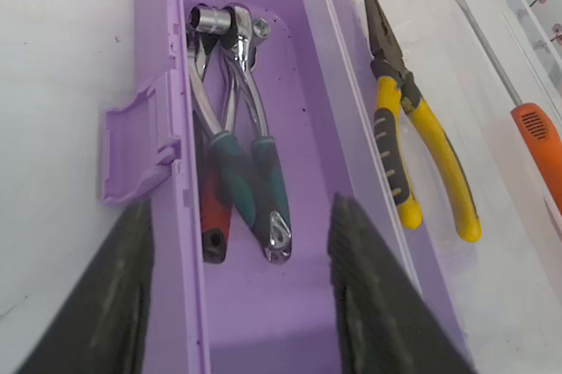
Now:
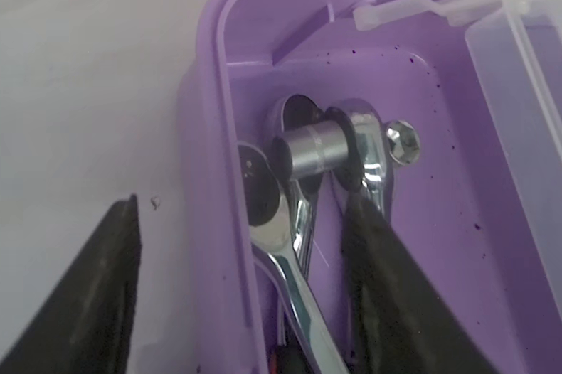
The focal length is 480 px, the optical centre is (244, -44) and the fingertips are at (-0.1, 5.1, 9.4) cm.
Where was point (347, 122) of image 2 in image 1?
[232, 10]
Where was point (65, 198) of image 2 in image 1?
[69, 22]
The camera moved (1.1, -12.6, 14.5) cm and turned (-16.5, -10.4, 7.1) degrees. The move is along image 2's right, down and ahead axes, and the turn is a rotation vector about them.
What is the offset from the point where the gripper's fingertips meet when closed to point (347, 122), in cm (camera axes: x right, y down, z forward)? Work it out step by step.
Match in image 1: (232, 10)
Lens distortion: small
Without the rotation = (232, 10) rotated by (16.5, 10.4, -7.1) degrees = (319, -134)
Disparity in y = -134 - 122 = -256 px
Pixels from centre = -134 - (-44) = -90 px
Depth = (focal length · move down - pixels from centre · move ahead) / disparity = (480 · (-12.6) - (-90) · 14.5) / (-256) = (-6048 - (-1305)) / (-256) = -4743 / (-256) = 18.5 cm
Right of the camera ≈ 4.0 cm
Down from the camera ≈ 6.0 cm
From the fingertips = (right, down, depth) - fingertips = (4.0, 6.0, 18.5) - (-0.1, 5.1, 9.4) = (4.1, 0.9, 9.1) cm
Would closing now pinch that exact spot? no
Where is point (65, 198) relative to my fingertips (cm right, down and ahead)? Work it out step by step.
Match in image 1: (69, 22)
Lens distortion: small
Without the rotation = (69, 22) rotated by (16.5, 10.4, -7.1) degrees = (164, -102)
Disparity in y = -102 - 198 = -300 px
Pixels from centre = -102 - (-44) = -58 px
Depth = (focal length · move down - pixels from centre · move ahead) / disparity = (480 · (-12.6) - (-58) · 14.5) / (-300) = (-6048 - (-841)) / (-300) = -5207 / (-300) = 17.4 cm
Right of the camera ≈ -6.5 cm
Down from the camera ≈ 8.2 cm
From the fingertips = (right, down, depth) - fingertips = (-6.5, 8.2, 17.4) - (-0.1, 5.1, 9.4) = (-6.4, 3.1, 8.0) cm
Would closing now pinch that exact spot? no
